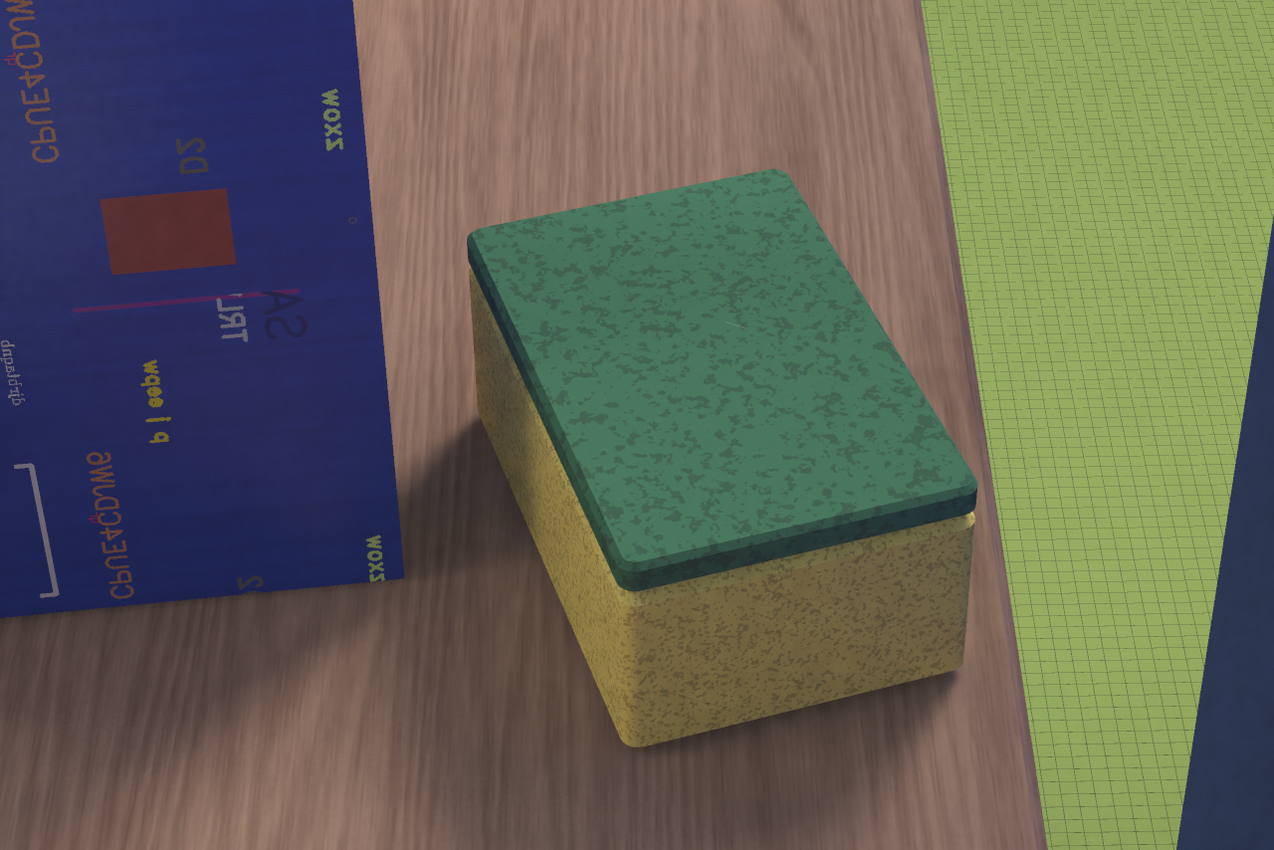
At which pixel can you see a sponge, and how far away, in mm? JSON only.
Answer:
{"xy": [719, 456], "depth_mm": 458}

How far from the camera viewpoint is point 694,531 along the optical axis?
0.445m

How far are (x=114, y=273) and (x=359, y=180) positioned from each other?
0.130 feet

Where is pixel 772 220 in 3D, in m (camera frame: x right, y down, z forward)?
(0.023, -0.034, 0.503)

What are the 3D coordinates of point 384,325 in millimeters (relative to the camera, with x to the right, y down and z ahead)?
(-46, -18, 548)

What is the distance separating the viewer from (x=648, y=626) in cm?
44.8

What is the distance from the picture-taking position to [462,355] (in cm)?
54.1

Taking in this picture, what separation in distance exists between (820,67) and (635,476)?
0.586 ft

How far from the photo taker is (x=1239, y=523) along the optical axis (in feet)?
4.087

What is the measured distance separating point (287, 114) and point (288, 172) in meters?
0.010

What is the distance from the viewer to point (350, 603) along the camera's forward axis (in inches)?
19.39

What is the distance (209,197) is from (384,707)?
3.46 inches

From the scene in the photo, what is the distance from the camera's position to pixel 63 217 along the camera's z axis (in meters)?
0.440

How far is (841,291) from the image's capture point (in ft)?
1.602

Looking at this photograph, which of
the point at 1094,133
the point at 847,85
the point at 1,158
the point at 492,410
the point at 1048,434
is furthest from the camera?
the point at 1094,133

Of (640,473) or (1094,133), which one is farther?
(1094,133)

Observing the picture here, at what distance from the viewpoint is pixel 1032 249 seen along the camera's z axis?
2103 millimetres

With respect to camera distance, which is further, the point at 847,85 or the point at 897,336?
the point at 847,85
